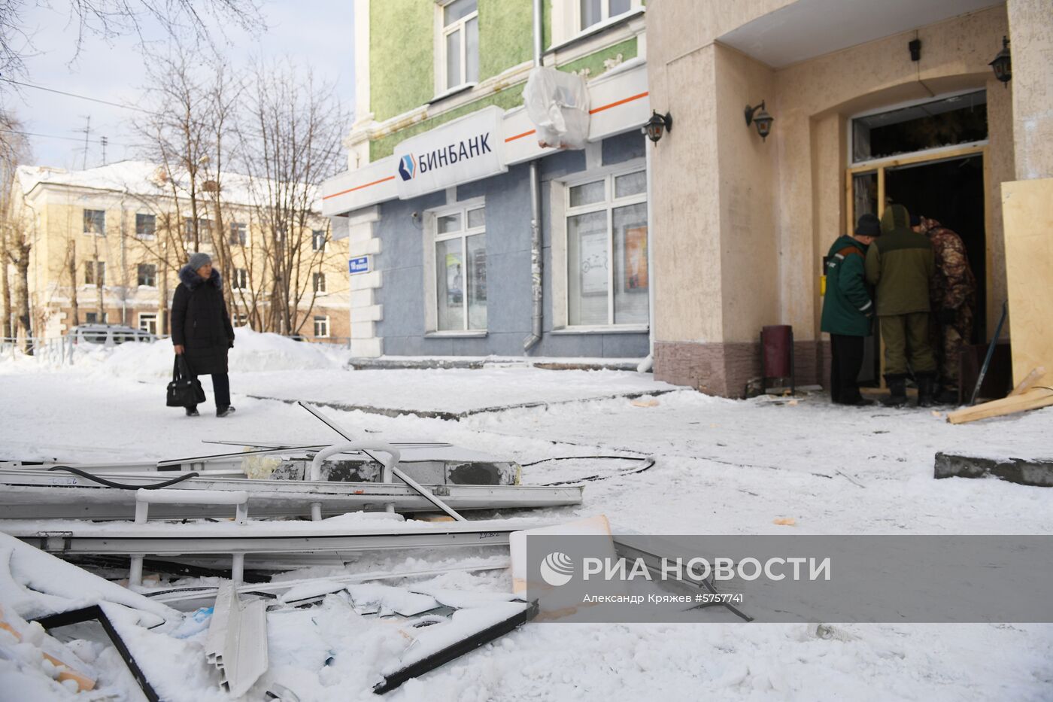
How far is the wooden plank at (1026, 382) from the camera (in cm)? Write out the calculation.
Endpoints: (1008, 396), (1048, 387)
Real span ≈ 30.5 cm
Span in pixels = √((1048 - 1008)² + (396 - 387)²) = 41 px
Focal length ≈ 710 px
Distance from the camera = focal length × real span / span in pixels = 710 × 30.5 / 41 = 528.2 cm
